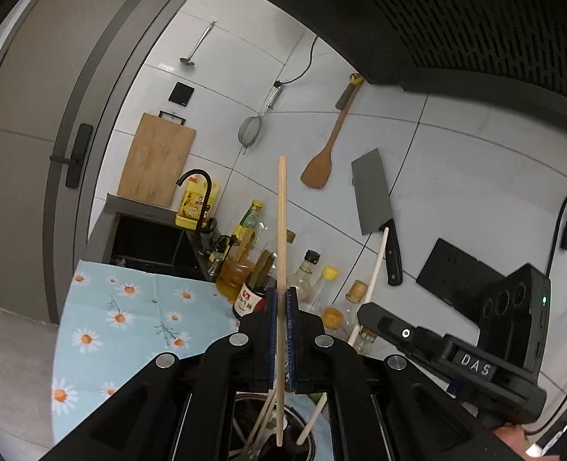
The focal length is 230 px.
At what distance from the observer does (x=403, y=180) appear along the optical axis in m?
0.423

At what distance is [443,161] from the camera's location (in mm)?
358

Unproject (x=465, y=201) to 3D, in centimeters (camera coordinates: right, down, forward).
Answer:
(31.6, -5.3, 31.7)

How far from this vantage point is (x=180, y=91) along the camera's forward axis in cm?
78.7

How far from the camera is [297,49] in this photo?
90.3cm

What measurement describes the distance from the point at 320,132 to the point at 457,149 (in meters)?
0.402

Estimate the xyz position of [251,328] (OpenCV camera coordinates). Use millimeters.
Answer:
(-13, 39, 88)

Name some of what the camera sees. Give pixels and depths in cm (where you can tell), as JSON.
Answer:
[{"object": "dark utensil holder", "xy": [305, 444]}, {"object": "tan chopstick", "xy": [282, 248], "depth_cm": 13.2}]

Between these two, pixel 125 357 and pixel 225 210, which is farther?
pixel 225 210

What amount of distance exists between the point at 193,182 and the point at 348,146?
26.94 inches

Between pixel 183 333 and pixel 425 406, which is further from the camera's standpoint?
pixel 183 333

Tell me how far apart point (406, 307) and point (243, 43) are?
115.6 centimetres

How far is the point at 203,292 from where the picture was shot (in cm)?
61.1

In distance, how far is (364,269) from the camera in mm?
455

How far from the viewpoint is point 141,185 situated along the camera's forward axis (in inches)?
33.60

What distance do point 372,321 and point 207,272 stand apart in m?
0.651

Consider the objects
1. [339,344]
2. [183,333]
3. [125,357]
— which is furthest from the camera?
[183,333]

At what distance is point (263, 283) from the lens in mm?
559
